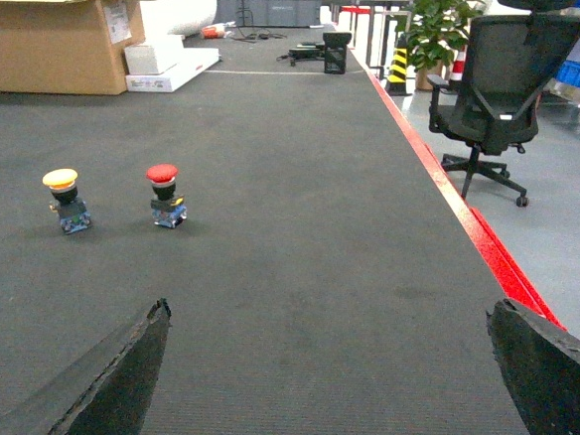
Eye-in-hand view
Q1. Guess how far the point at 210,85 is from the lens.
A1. 125.0 cm

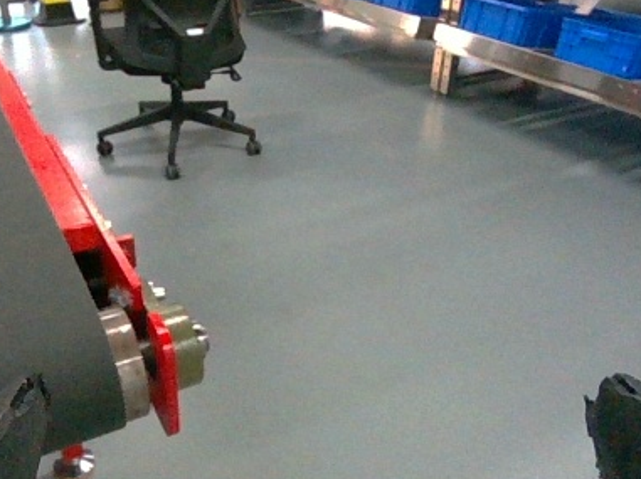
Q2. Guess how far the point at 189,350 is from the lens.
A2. 48.0 cm

